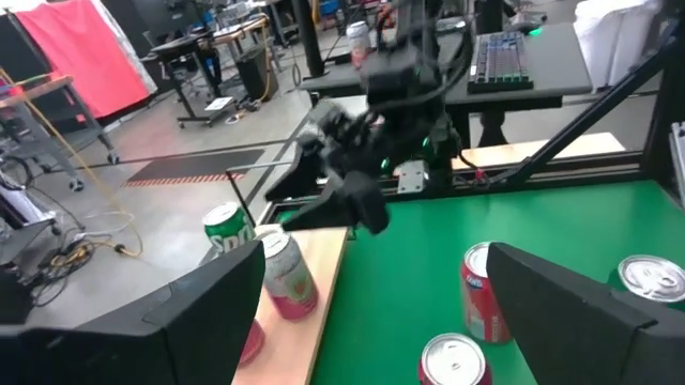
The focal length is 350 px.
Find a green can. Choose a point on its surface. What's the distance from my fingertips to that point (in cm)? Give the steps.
Where the fingertips would meet: pixel (377, 256), depth ≈ 11.0 cm
Green can: pixel (229, 230), depth ≈ 51.0 cm
Forward = object depth − fingertip depth = 51.0 − 11.0 = 40.0 cm
Right of the fingertips ≈ -18.1 cm
Down from the fingertips ≈ 3.2 cm
Straight-line distance = √(forward² + right² + down²) = √(40.0² + (-18.1)² + 3.2²) = 44.0 cm
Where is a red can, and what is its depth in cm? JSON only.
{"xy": [484, 319], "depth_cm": 40.3}
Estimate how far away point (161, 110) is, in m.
5.18
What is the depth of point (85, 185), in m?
3.57
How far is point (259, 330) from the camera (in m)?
0.45
